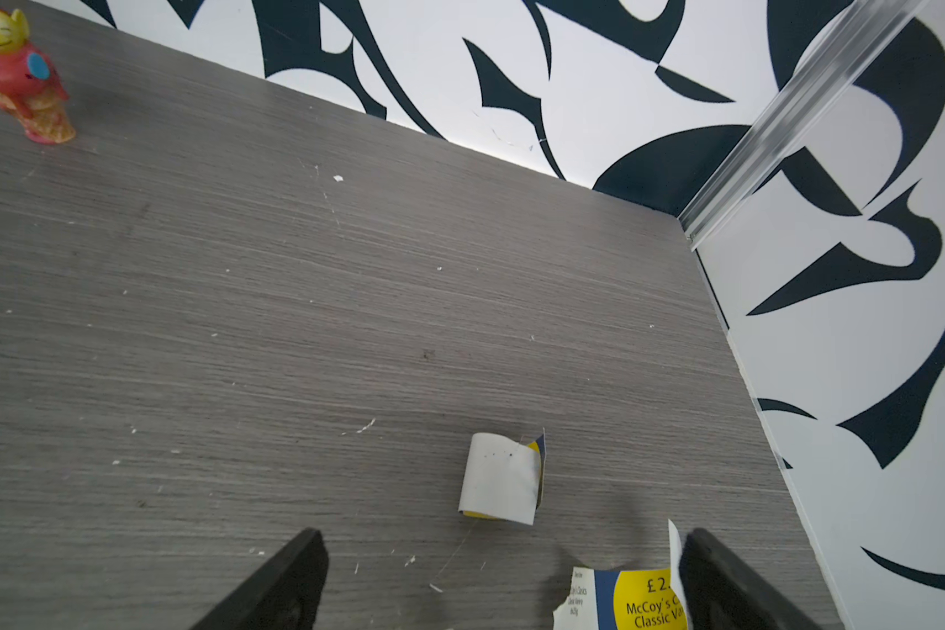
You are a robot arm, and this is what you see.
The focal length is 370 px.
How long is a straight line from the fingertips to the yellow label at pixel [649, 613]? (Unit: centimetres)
15.9 centimetres
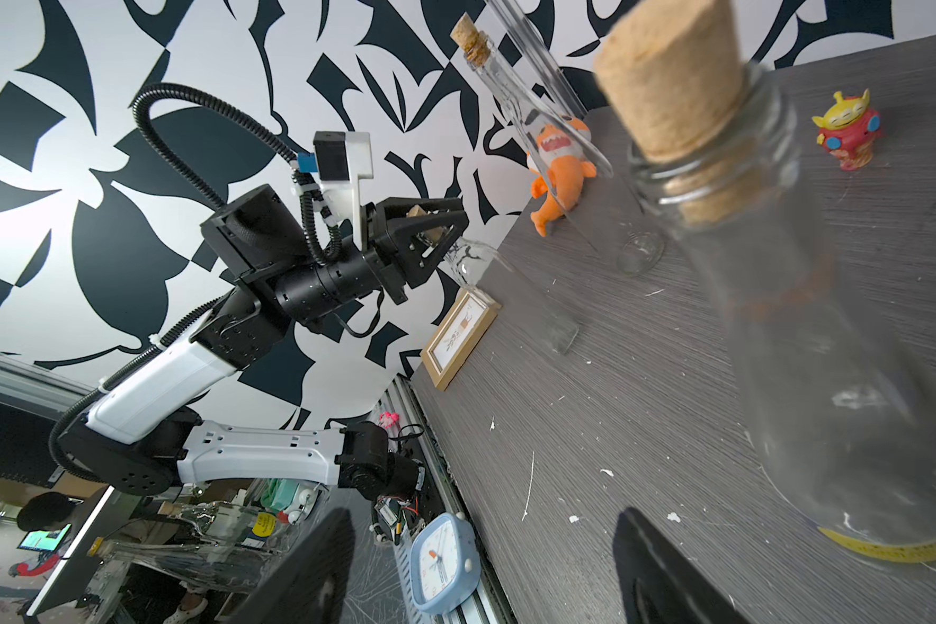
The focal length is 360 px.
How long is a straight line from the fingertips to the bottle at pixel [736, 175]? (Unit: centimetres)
9.3 centimetres
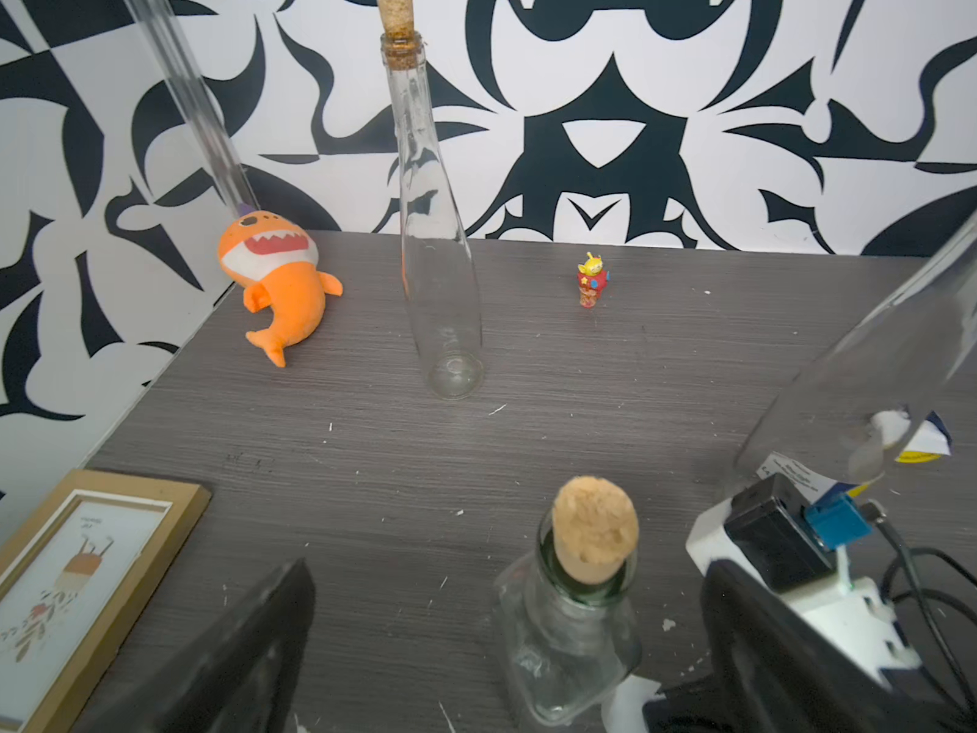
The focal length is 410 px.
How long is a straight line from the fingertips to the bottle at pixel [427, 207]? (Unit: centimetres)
29.3 centimetres
